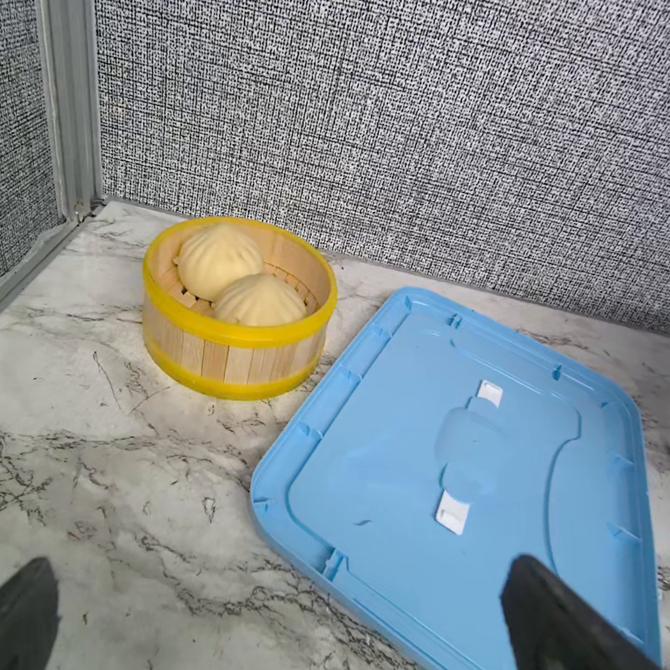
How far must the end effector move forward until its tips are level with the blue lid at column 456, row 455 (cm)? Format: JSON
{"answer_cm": 20.8}

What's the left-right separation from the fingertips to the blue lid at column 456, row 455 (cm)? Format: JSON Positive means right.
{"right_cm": 14.0}

